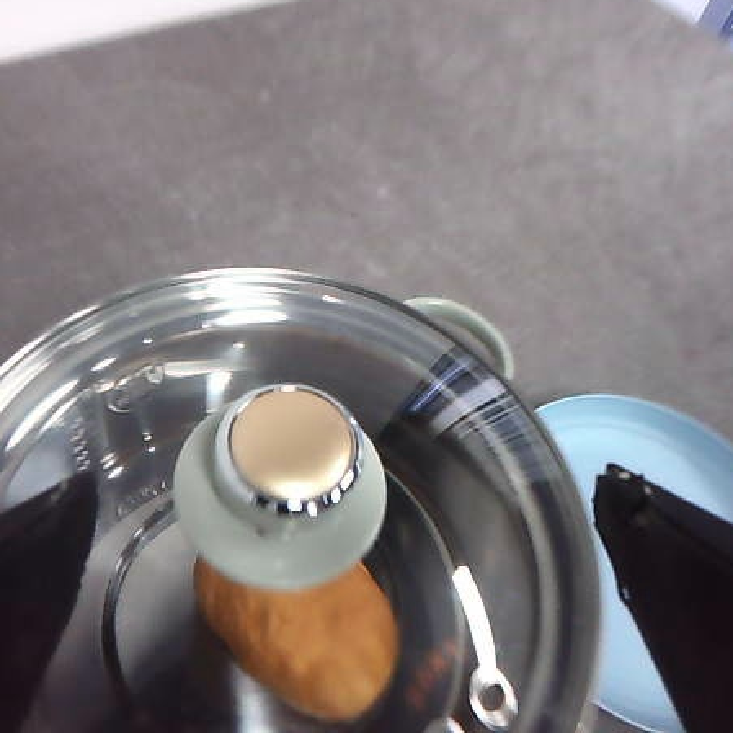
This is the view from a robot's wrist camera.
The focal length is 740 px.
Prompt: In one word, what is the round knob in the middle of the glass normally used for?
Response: Lifting

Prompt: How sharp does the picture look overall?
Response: It is a little soft and blurry, with bright reflections on the glass.

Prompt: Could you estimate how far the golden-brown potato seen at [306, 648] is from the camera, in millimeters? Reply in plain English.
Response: About 281 millimetres from the camera.

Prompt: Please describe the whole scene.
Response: A pot with a clear glass lid stands on a grey surface, and a brown, potato-like object can be seen through the glass. A light blue plate or shallow dish is on the right, partly hidden. Dark gripper fingers reach in from the left and right edges.

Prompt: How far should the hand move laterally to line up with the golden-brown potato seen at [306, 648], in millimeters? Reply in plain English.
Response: It's 17 millimetres left.

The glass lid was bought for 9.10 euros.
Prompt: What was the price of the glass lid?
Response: 9.10 euros

